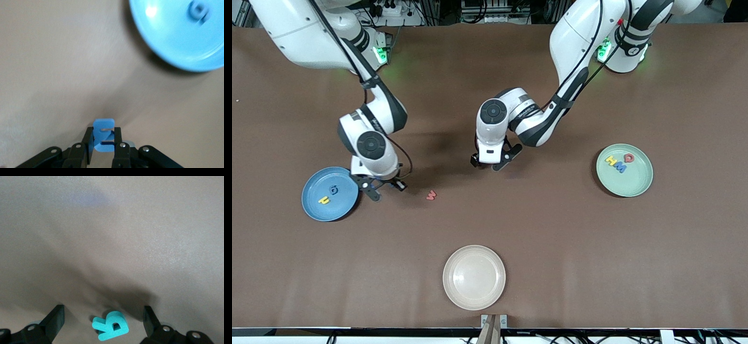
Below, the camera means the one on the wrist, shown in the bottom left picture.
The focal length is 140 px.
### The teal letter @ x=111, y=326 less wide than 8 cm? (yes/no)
yes

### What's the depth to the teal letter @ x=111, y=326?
5.4 in

